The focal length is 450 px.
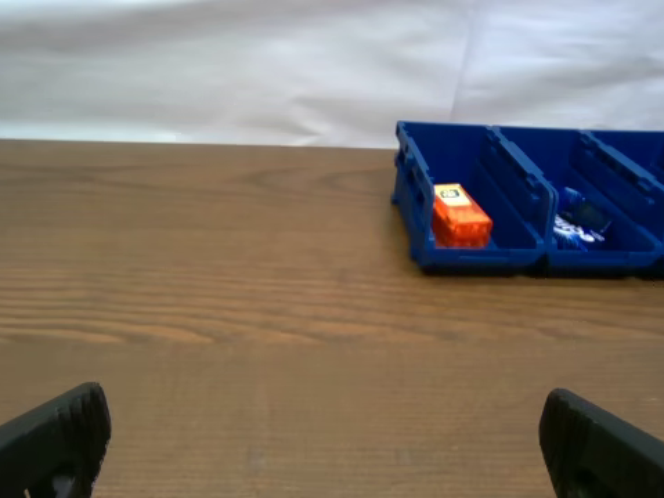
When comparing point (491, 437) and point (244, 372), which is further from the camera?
point (244, 372)

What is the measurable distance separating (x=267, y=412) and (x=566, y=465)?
21.1 centimetres

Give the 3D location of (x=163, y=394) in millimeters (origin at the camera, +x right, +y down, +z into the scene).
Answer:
(-104, 90, 273)

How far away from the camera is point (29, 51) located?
496 mm

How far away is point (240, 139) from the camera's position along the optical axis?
57.9 cm

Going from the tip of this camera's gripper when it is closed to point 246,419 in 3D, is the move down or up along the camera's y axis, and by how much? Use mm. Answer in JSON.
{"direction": "down", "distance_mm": 66}

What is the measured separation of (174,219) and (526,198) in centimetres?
32.4

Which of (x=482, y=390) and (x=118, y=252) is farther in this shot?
(x=118, y=252)

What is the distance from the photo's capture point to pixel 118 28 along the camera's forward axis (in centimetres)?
49.1

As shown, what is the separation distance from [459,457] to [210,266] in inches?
9.44

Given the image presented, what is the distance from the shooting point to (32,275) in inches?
13.92

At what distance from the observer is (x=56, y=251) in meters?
0.382

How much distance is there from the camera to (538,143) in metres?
0.483

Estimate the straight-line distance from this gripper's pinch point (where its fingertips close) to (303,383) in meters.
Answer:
0.199

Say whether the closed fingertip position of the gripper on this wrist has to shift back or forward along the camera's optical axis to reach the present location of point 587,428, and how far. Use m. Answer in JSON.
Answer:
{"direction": "back", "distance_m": 0.017}

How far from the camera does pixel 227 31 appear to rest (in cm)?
50.3

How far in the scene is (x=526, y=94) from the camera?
0.572m

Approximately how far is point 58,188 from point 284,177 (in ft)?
0.804

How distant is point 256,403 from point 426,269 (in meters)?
0.194

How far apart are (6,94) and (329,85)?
390 mm

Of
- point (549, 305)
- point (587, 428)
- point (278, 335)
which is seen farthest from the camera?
point (549, 305)

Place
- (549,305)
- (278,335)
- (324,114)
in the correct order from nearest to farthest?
1. (278,335)
2. (549,305)
3. (324,114)

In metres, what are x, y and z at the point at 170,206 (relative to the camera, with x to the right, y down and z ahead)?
(-0.166, -0.043, 0.454)

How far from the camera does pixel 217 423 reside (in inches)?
10.22

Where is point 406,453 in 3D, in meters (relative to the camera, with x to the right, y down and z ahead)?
(0.042, 0.116, 0.254)

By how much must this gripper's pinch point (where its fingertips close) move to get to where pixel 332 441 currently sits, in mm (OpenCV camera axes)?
(4, 75, 160)
